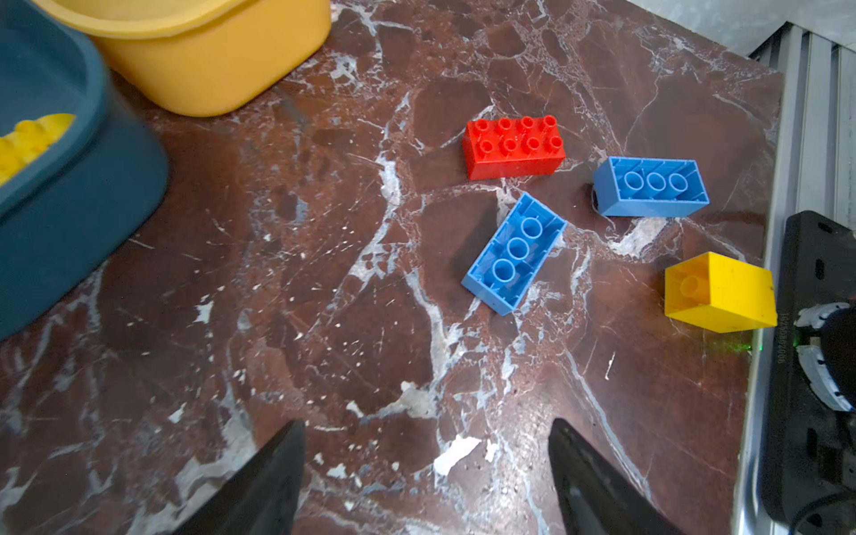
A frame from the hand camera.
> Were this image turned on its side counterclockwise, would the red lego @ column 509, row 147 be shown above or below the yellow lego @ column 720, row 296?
Below
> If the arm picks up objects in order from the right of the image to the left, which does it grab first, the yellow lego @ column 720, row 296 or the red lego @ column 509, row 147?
The yellow lego
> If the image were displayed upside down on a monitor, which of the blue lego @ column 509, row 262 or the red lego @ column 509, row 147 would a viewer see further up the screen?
The blue lego
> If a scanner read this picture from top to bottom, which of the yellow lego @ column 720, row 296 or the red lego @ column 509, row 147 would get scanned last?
The yellow lego
